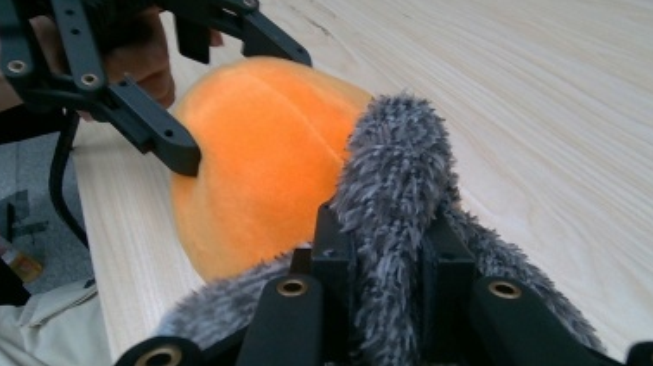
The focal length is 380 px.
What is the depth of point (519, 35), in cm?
34.6
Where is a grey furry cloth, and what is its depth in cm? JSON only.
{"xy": [398, 185], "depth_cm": 8.4}
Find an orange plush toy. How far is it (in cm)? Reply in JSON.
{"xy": [268, 114], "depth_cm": 11.5}
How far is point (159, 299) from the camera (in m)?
0.220
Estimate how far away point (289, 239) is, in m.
0.112
